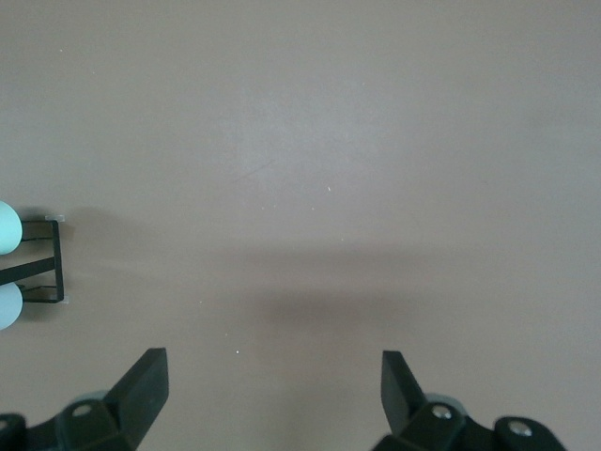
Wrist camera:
- Compute the norm of the vector from the surface at (x=366, y=230) to the surface at (x=254, y=26). Reply in plain English.
- The real-world distance between the surface at (x=366, y=230) and the surface at (x=254, y=26) is approximately 34.4 centimetres.
- distance camera the surface at (x=330, y=128)
Reply in plain English.
- The surface at (x=330, y=128) sits 54.2 centimetres from the camera.
- I want to know how far the surface at (x=99, y=101) is from the surface at (x=225, y=248). Reply in plain English.
- The surface at (x=225, y=248) lies at a distance from the surface at (x=99, y=101) of about 29.5 centimetres.
- Could you estimate how far the surface at (x=351, y=311) is from the camera? Reply in plain English.
- The estimated depth of the surface at (x=351, y=311) from the camera is 57.3 centimetres.
- The surface at (x=366, y=230) is how far from the camera? Reply in plain English.
- The distance between the lens and the surface at (x=366, y=230) is 55.8 centimetres.
- Give me the range from the camera to the surface at (x=254, y=26). Reply in plain English.
- Measured from the camera, the surface at (x=254, y=26) is 52.9 centimetres away.
- What's the camera's distance to the surface at (x=433, y=36)? Reply in plain English.
- The surface at (x=433, y=36) sits 52.3 centimetres from the camera.
- What distance separates the surface at (x=99, y=101) from the camera? Reply in plain English.
- The surface at (x=99, y=101) lies at roughly 54.7 centimetres from the camera.
